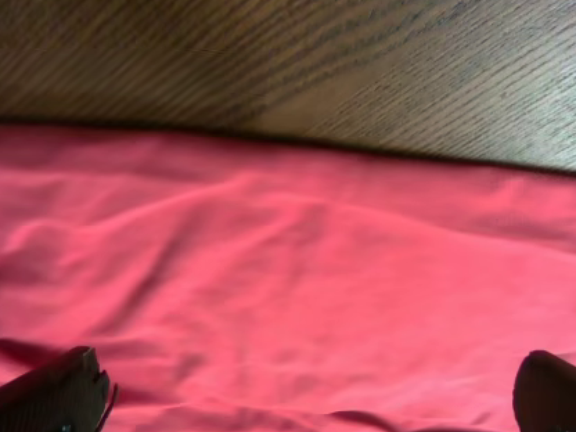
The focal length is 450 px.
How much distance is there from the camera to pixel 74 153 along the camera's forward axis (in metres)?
0.16

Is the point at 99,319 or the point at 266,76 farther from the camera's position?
the point at 99,319

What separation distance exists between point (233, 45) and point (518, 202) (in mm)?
119

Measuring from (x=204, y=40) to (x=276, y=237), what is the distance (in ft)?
0.26

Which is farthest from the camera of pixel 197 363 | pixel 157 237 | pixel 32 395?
pixel 197 363

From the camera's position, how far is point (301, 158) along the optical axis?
16.1cm

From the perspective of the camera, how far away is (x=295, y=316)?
205 mm

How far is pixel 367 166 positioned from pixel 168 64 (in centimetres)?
7.6

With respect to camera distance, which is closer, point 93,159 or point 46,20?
point 46,20

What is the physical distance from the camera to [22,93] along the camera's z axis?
154mm

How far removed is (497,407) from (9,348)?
24.9 centimetres

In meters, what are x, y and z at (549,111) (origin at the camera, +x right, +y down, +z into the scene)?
(0.089, -0.036, 0.148)

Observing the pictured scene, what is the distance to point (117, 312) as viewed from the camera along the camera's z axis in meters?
0.20

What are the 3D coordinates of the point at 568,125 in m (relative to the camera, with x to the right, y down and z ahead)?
(0.098, -0.032, 0.150)

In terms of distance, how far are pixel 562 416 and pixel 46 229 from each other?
17.5 cm

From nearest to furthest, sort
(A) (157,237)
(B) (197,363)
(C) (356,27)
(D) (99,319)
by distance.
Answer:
(C) (356,27), (A) (157,237), (D) (99,319), (B) (197,363)

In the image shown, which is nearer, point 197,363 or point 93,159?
point 93,159

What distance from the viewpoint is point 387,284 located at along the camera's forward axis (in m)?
0.19

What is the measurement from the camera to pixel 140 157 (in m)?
0.16

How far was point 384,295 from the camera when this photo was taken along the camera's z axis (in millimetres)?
196

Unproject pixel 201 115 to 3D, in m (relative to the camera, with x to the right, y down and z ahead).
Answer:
(-0.030, -0.034, 0.155)

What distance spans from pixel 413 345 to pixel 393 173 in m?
0.10

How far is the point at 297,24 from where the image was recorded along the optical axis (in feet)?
0.45
